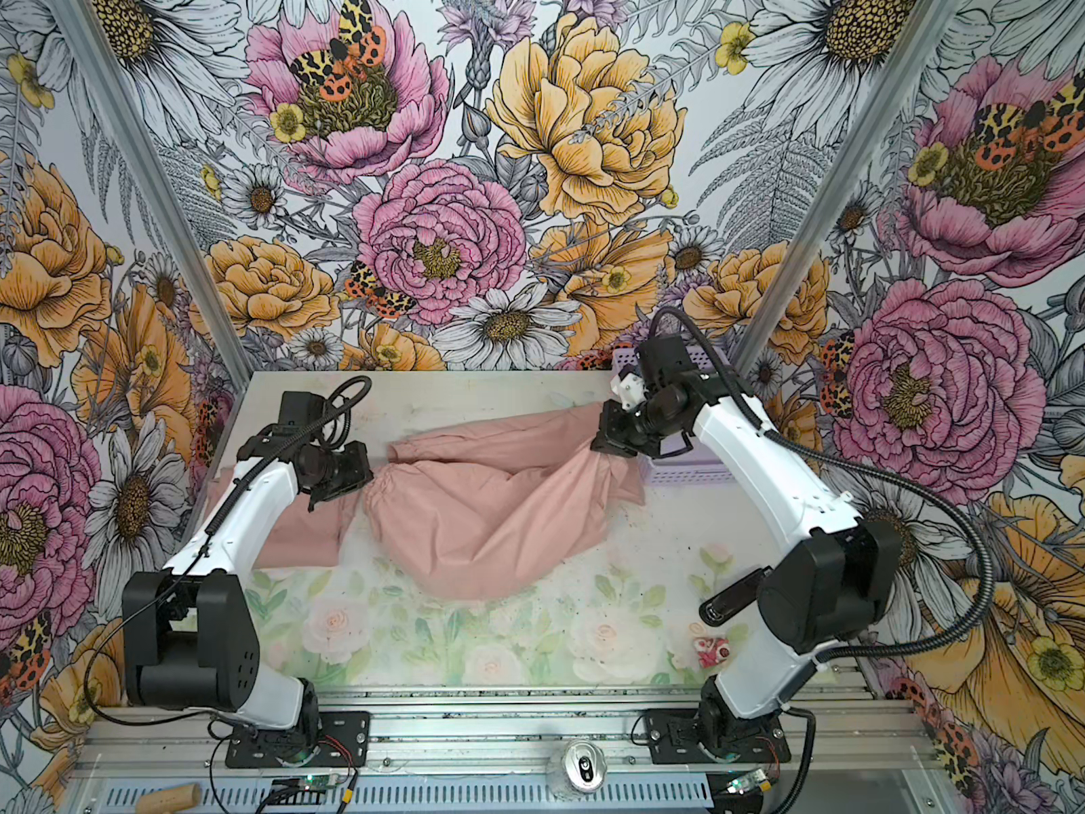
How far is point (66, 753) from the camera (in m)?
0.720
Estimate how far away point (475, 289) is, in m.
1.099
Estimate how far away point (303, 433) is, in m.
0.685
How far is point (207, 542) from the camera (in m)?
0.485
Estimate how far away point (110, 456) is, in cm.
81.4
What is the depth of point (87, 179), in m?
0.765
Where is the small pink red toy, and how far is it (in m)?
(711, 652), 0.797 m
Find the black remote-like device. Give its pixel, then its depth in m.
(713, 612), 0.870 m
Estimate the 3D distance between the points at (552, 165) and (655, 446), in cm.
52.5
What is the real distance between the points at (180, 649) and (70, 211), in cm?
64.8
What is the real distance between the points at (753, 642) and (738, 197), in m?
0.776
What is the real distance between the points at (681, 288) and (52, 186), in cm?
109.2
